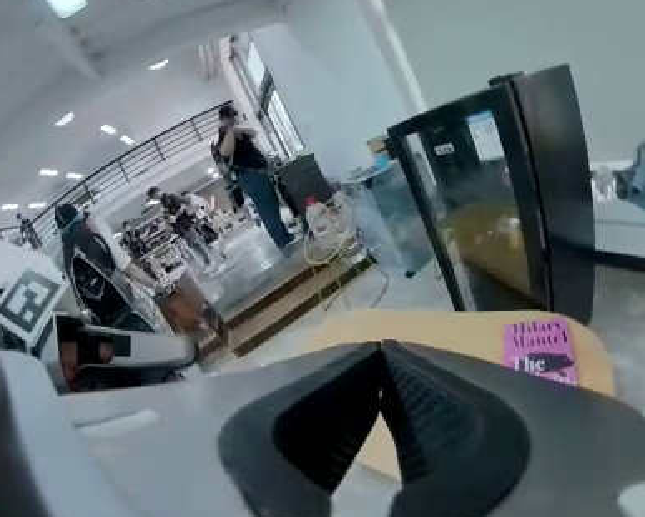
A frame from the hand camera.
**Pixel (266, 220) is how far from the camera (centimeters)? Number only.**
307.5

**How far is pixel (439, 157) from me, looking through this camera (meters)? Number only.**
0.581

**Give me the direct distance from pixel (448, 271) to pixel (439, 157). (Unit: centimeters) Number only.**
43.5

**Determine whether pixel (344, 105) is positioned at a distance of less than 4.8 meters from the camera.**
yep

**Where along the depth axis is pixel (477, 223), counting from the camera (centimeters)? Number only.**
61.5

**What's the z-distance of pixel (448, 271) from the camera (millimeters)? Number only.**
832

